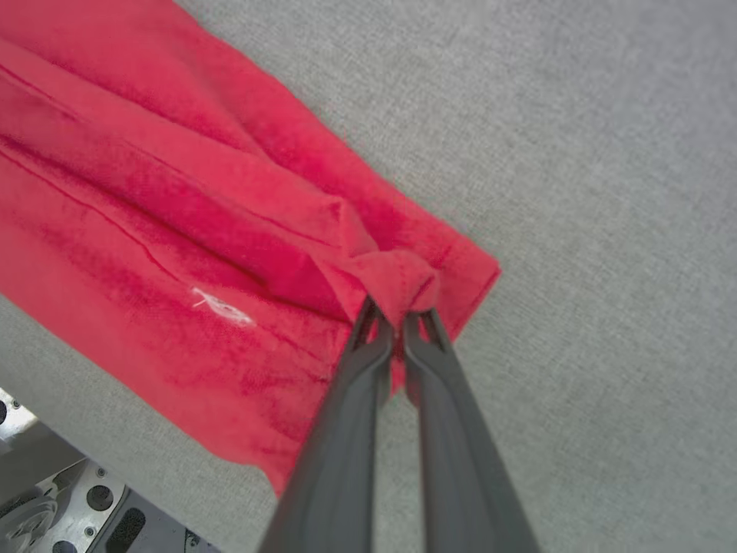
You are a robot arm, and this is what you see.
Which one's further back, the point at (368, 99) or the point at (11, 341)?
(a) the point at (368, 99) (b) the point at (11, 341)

b

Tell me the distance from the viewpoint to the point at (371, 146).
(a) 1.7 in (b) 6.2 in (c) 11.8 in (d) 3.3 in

b

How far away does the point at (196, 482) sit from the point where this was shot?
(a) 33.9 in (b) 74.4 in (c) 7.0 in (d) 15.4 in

c

